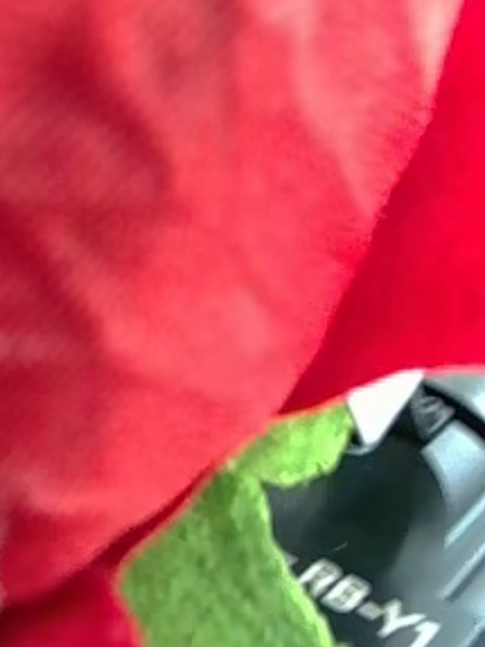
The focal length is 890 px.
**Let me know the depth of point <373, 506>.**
That's 21.4 centimeters.

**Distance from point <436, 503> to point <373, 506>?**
My estimate is 1.4 centimeters.

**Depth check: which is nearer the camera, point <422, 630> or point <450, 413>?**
point <422, 630>

